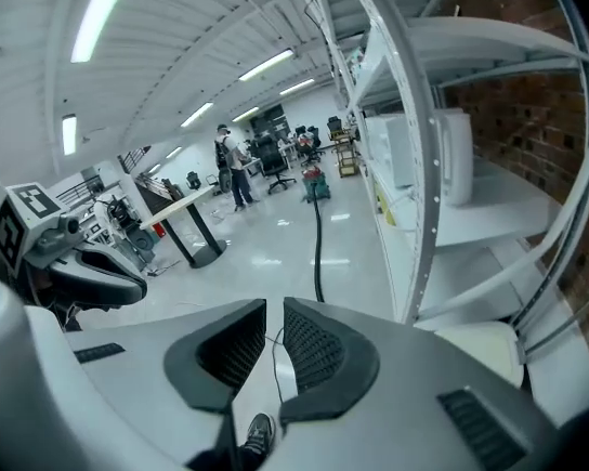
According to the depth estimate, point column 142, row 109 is 1.93 metres from the camera.
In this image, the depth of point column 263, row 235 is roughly 1.98 metres.
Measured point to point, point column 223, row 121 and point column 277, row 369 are 5.77 metres apart.
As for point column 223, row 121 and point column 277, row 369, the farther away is point column 223, row 121.
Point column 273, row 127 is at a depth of 4.74 metres.
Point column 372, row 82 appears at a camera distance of 0.34 metres.
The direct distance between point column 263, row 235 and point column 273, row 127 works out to 4.54 metres.
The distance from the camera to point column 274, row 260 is 1.52 metres.
